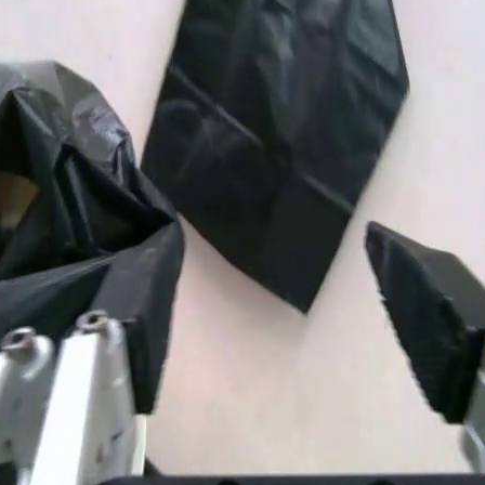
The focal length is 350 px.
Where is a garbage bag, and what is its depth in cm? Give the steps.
Position in the image: (286, 83)
Edges: (167, 70), (377, 158)
Apparent span = sqrt((377 - 167)^2 + (158 - 70)^2) = 228 px
True span: about 28.8 cm
Distance from the camera = focal length * true span / apparent span = 350 * 28.8 / 228 = 44.2 cm
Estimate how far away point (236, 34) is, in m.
0.435
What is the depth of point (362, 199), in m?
0.437
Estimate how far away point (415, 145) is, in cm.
40.7
